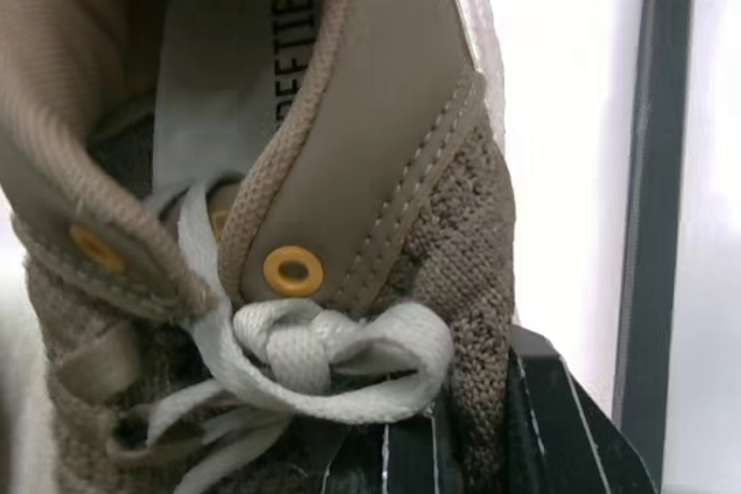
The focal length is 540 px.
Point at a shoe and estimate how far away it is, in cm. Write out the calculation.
Pixel: (181, 195)
Edge pixels: (28, 286), (512, 286)
Span in the image = 512 - 28 = 484 px
Real span ≈ 7.0 cm
Distance = focal length * real span / span in the image = 540 * 7.0 / 484 = 7.8 cm
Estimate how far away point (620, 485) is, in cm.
6.3
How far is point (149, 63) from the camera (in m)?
0.094
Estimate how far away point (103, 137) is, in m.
0.090
